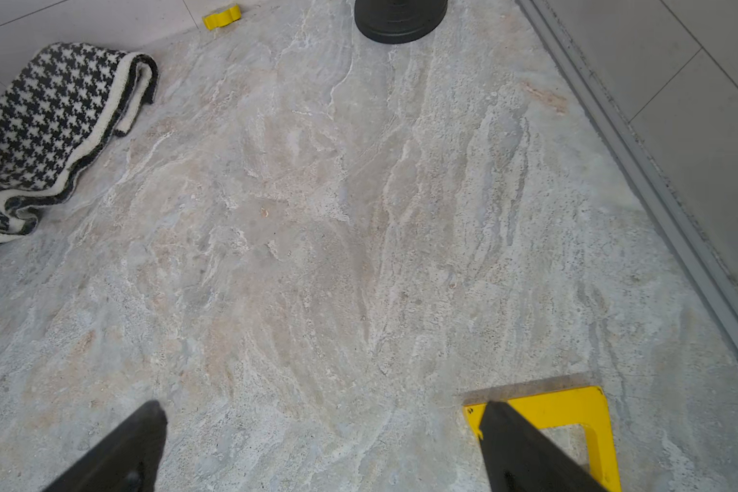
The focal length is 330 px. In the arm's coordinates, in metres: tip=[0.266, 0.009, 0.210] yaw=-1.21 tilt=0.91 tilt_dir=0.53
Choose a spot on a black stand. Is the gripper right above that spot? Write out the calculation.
Black stand: pixel (400, 10)
Spot straight below the gripper: (374, 395)
Offset right in the image ≈ 0.054 m
Offset up in the image ≈ 0.407 m
Image right, in the arm's axes = (cos(yaw), sin(yaw)) = (cos(-1.21), sin(-1.21)) = (0.353, -0.936)
Image up, in the arm's axes = (-sin(yaw), cos(yaw)) = (0.936, 0.353)
Move = offset right * image right + offset up * image up = 0.054 * (0.353, -0.936) + 0.407 * (0.936, 0.353) = (0.400, 0.093) m
Goal = tip + move = (0.266, 0.009) + (0.400, 0.093) = (0.666, 0.102) m
Distance to move = sqrt(0.400^2 + 0.093^2) = 0.411 m
Lined up (within 0.02 m)? 0.411 >= 0.02, so no
